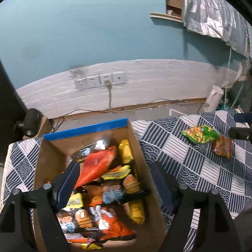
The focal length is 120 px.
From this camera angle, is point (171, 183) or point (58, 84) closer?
point (171, 183)

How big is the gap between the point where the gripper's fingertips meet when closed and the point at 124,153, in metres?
0.170

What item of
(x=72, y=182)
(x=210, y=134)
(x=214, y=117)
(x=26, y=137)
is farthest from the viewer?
(x=26, y=137)

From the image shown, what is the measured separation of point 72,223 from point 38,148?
0.322 m

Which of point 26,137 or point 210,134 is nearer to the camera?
point 210,134

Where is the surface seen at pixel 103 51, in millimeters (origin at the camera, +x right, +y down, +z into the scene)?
(-126, -448, 597)

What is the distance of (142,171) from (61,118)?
92.7 cm

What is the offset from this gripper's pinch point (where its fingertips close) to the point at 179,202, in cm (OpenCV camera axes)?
(4.9, 1.0, -6.7)

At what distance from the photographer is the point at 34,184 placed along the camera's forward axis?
166 millimetres

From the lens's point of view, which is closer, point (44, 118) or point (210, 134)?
point (210, 134)

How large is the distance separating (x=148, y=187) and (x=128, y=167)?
6.1cm

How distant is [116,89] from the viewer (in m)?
0.833

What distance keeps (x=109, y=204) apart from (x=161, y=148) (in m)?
0.209

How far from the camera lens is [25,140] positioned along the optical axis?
0.348 m

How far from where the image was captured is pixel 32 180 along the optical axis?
0.888 feet

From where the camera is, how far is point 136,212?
19.3 cm

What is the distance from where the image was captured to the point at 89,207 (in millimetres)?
175

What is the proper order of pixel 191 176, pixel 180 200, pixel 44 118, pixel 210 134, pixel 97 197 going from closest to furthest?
1. pixel 180 200
2. pixel 97 197
3. pixel 191 176
4. pixel 210 134
5. pixel 44 118

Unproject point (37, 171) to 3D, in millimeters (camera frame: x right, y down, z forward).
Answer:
(-190, 99, 192)

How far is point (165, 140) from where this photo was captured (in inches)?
13.58

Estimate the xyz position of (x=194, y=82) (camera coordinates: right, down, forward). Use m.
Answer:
(0.599, -0.376, 0.865)

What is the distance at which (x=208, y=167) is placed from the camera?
0.297 meters

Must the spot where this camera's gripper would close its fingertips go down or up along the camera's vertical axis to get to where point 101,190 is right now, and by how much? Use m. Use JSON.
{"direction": "down", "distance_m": 0.078}

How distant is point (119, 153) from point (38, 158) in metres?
0.204

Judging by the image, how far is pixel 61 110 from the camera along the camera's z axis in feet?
2.842

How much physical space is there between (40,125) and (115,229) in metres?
0.921

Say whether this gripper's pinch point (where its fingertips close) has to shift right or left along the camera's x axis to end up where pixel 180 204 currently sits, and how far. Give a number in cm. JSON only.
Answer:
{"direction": "right", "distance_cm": 4.8}
